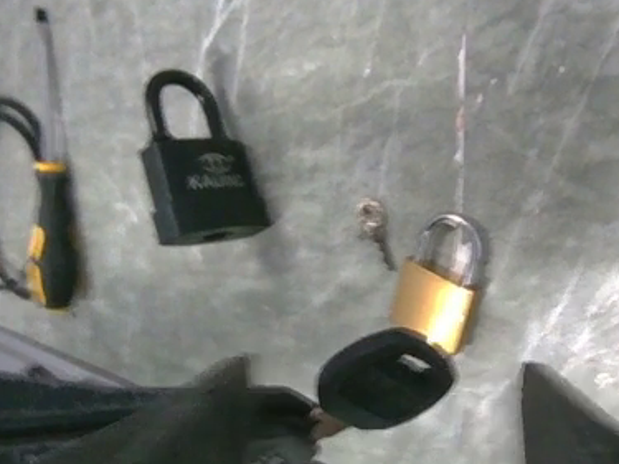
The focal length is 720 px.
Query: Which side of the black padlock at (198,179), left or right, should a spoon go if it must sit between the black padlock at (198,179) and the small loose key at (372,222) in the picture?
A) left B) right
Result: B) right
Query: In the image, which direction should the black padlock at (198,179) be nudged to increase its distance from the small loose key at (372,222), right or left?
A) right B) left
Result: B) left
